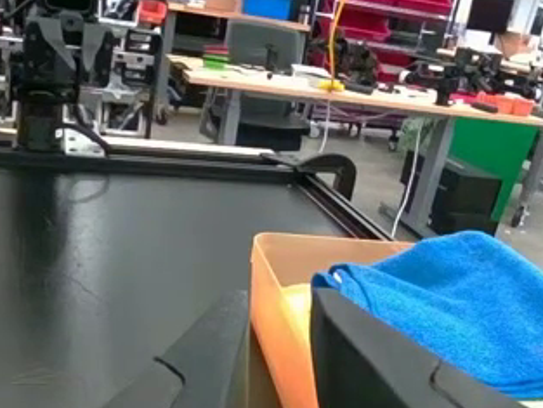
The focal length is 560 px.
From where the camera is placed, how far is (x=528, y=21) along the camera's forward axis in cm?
517.4

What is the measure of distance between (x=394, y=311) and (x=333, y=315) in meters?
0.26

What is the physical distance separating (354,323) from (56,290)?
1.272ft

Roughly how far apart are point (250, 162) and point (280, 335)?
0.48 meters

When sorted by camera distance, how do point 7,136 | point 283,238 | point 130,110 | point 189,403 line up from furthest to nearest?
point 130,110 → point 7,136 → point 283,238 → point 189,403

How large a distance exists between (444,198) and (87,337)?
2560mm

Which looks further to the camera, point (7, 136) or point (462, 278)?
point (7, 136)

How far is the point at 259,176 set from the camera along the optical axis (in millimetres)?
779

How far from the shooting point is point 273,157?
831 mm

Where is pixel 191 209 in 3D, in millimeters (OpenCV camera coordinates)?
(-92, 6, 635)

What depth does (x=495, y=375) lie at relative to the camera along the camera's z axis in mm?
308

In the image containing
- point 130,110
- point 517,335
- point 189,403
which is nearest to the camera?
point 189,403

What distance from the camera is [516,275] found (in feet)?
1.19

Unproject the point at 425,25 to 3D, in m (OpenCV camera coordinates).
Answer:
(0.997, -1.168, 3.806)

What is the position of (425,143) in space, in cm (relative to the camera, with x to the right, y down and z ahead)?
(76.6, -30.4, 291.8)

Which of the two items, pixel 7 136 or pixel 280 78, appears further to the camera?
pixel 280 78

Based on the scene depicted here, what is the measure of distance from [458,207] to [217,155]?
2148 millimetres

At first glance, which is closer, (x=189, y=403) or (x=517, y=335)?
(x=189, y=403)

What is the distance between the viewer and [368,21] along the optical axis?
12.483 feet

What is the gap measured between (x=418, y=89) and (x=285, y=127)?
0.62m

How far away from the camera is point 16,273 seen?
437 mm

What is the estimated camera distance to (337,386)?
0.09 metres

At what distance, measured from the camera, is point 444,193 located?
9.055 ft
